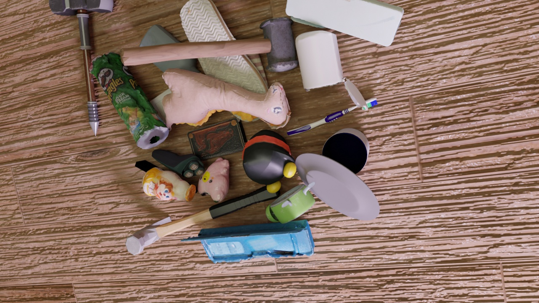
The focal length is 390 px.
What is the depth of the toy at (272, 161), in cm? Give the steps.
Edges: (253, 135), (290, 177)
Real span: about 11.1 cm
Apparent span = sqrt((290 - 253)^2 + (177 - 135)^2) = 56 px
Distance from the camera = focal length * real span / apparent span = 390 * 11.1 / 56 = 77.3 cm
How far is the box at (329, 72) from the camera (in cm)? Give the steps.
Edges: (327, 31), (363, 110)
Real span: about 15.8 cm
Apparent span = sqrt((363 - 327)^2 + (110 - 31)^2) = 87 px
Distance from the camera = focal length * real span / apparent span = 390 * 15.8 / 87 = 70.8 cm
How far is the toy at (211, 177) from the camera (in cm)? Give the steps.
Edges: (219, 157), (219, 202)
Real span: about 9.5 cm
Apparent span = 202 - 157 = 45 px
Distance from the camera = focal length * real span / apparent span = 390 * 9.5 / 45 = 82.3 cm
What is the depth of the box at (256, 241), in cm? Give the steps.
Edges: (181, 241), (311, 230)
Real span: about 25.9 cm
Apparent span = sqrt((311 - 181)^2 + (241 - 230)^2) = 130 px
Distance from the camera = focal length * real span / apparent span = 390 * 25.9 / 130 = 77.7 cm
